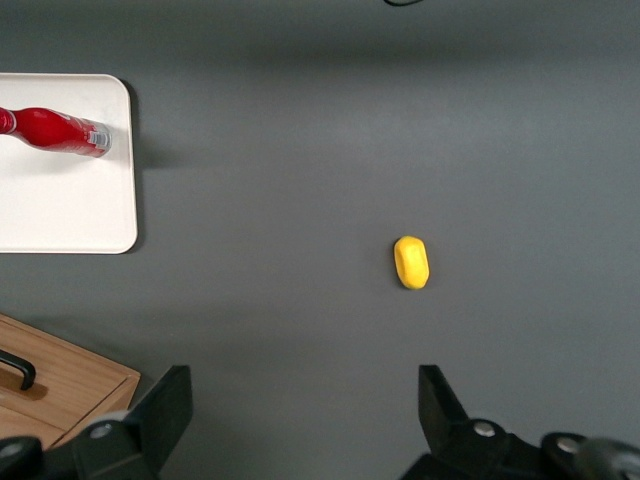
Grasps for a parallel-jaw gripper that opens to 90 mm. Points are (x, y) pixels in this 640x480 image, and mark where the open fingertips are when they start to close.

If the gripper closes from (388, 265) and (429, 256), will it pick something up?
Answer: Yes

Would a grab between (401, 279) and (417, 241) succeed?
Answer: No

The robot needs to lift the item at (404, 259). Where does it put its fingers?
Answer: [[388, 263], [429, 258]]

